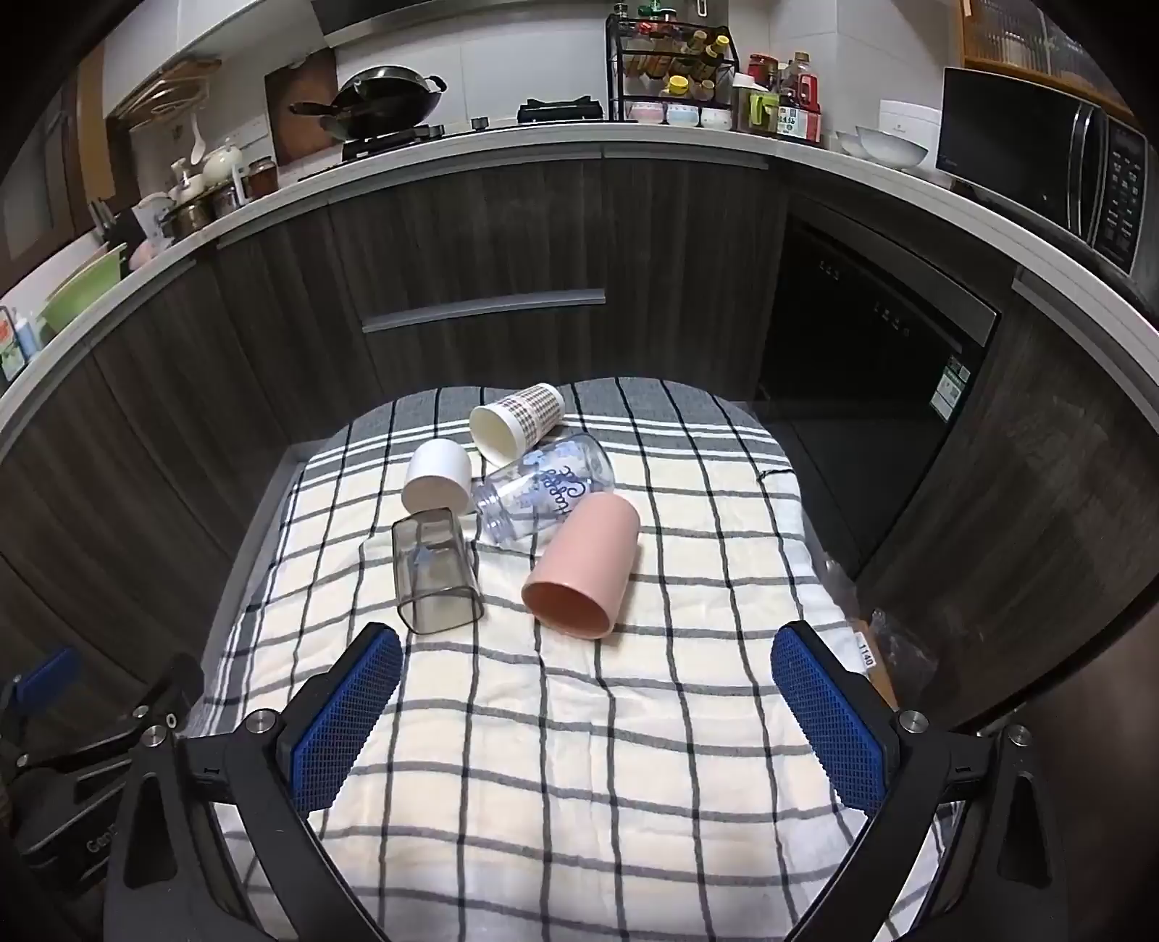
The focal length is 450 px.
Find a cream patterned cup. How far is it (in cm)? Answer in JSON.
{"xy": [515, 424], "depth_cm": 44.1}
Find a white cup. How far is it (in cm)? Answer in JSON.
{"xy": [437, 475], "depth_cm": 38.8}
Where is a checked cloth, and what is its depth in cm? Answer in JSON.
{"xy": [580, 725], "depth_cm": 29.6}
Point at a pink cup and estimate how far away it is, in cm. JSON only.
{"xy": [584, 566], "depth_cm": 31.4}
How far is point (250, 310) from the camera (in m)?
0.82
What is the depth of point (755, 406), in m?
1.14
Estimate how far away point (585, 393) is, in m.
0.57
